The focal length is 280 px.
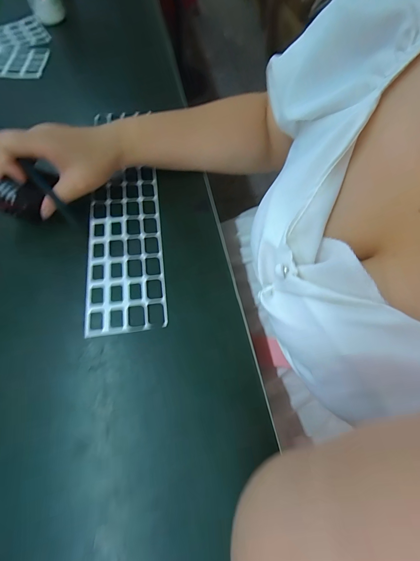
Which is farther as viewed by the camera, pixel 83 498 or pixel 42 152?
pixel 42 152

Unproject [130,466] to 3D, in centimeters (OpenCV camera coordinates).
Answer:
(-6.1, 14.2, 21.5)

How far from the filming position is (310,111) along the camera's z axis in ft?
0.693

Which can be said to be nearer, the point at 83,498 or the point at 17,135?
the point at 83,498

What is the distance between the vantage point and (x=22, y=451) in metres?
0.218

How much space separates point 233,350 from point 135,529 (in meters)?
0.147

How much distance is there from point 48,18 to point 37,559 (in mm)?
734

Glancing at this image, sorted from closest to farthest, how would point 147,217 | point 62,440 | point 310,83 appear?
point 310,83, point 62,440, point 147,217

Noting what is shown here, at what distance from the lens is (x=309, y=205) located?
196mm

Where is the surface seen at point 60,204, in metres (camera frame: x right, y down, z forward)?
(-0.156, -0.079, 0.294)

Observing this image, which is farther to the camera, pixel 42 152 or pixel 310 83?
pixel 42 152

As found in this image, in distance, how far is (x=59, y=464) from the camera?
0.215 metres

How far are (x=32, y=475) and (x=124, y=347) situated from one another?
0.363 ft

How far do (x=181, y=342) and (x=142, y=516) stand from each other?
0.129 m

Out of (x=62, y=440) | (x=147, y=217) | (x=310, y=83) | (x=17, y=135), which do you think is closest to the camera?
(x=310, y=83)

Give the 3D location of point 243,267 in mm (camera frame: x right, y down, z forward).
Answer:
(45, -18, 385)

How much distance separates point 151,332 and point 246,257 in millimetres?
179

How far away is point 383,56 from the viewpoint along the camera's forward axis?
173mm

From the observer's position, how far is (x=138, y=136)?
0.990 feet

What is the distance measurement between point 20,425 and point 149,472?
0.112 meters

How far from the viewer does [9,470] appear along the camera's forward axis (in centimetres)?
21.1

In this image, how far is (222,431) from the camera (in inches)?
8.88

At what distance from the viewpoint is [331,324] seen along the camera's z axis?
17.2cm
